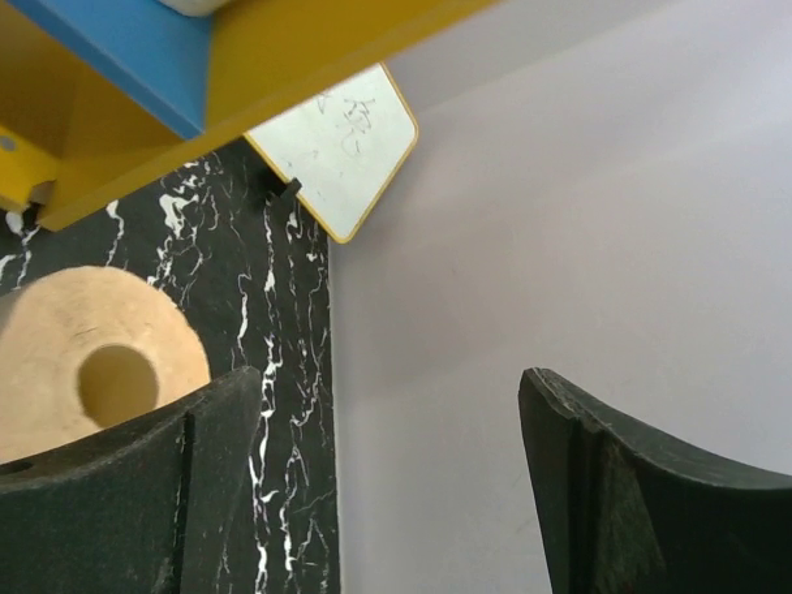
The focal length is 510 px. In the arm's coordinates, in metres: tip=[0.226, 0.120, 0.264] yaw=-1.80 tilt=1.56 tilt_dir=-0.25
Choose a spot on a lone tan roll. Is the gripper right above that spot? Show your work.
Lone tan roll: at (80, 365)
Spot straight below the gripper: left of the image
Error right in the image ~ -0.018 m (measured in the arm's xy plane; from this camera angle, the point appears right of the landing spot)
Error up in the image ~ 0.039 m
Image right, in the arm's axes = (cos(yaw), sin(yaw)) = (cos(-1.80), sin(-1.80)) = (-0.227, -0.974)
Image up, in the arm's axes = (-sin(yaw), cos(yaw)) = (0.974, -0.227)
Move = error right * image right + error up * image up = -0.018 * (-0.227, -0.974) + 0.039 * (0.974, -0.227) = (0.042, 0.009) m
Goal = tip + move = (0.226, 0.120) + (0.042, 0.009) = (0.268, 0.129) m
Length of the move = sqrt(0.042**2 + 0.009**2) = 0.043 m
Lined up (within 0.02 m)? 0.043 >= 0.02, so no
